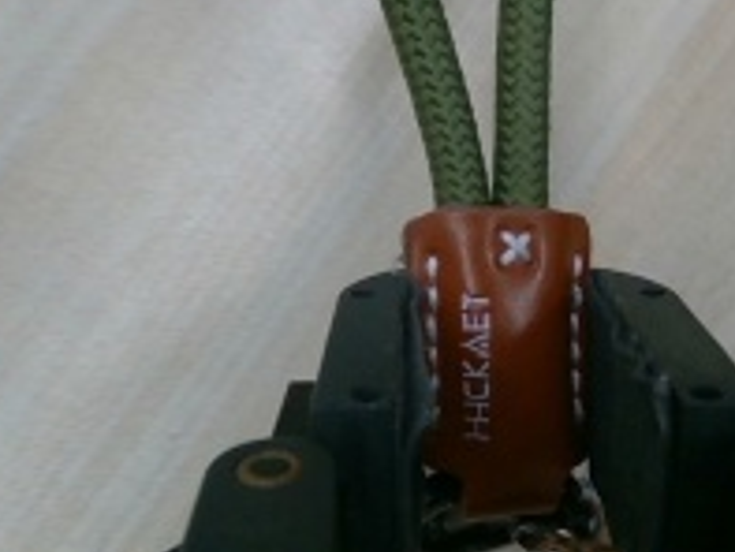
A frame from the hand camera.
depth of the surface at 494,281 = 9.7 centimetres
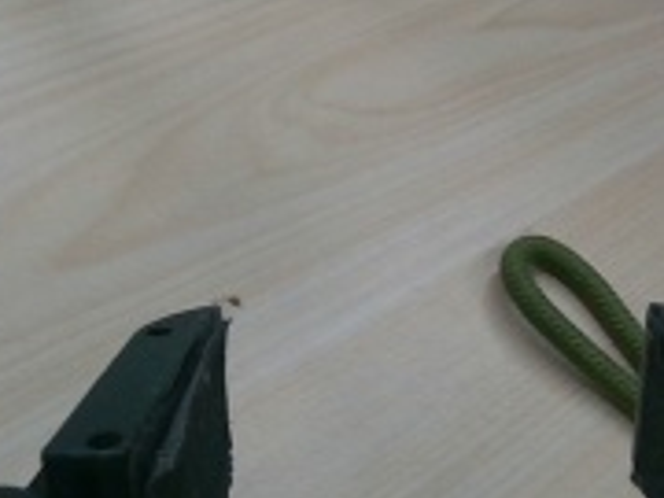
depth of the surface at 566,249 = 20.5 centimetres
